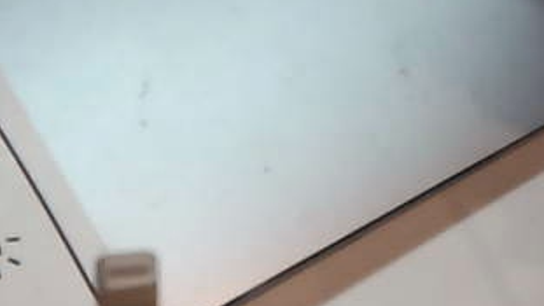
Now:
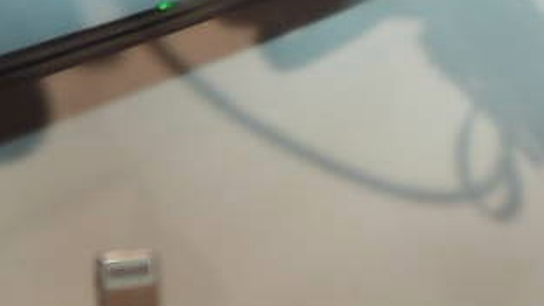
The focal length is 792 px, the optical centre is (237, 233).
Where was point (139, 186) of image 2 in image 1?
[482, 292]
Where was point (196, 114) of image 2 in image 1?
[520, 226]
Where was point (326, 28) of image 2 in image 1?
out of view
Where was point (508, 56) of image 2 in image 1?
out of view
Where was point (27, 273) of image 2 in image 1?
out of view
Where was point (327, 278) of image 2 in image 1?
out of view
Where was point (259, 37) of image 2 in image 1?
out of view
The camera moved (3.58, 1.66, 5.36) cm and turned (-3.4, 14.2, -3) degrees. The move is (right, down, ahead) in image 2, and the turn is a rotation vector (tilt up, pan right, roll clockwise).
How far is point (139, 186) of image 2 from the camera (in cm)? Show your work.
Same point in image 1: (482, 292)
Lens distortion: small
Corrected for the turn = (482, 292) rotated by (3.4, -14.2, 3) degrees = (276, 250)
Shift in x = 276 - 139 = 137 px
Pixels from centre = 276 - 237 = 39 px
Depth = (focal length * move right - pixels from centre * move ahead) / shift = (792 * 3.58 - 39 * 5.36) / 137 = (2835.36 - 209.04) / 137 = 2626.32 / 137 = 19.2 cm
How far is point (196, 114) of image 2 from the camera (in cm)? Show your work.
Same point in image 1: (520, 226)
Lens distortion: small
Corrected for the turn = (520, 226) rotated by (3.4, -14.2, 3) degrees = (314, 189)
Shift in x = 314 - 196 = 118 px
Pixels from centre = 314 - 237 = 77 px
Depth = (focal length * move right - pixels from centre * move ahead) / shift = (792 * 3.58 - 77 * 5.36) / 118 = (2835.36 - 412.72) / 118 = 2422.64 / 118 = 20.5 cm
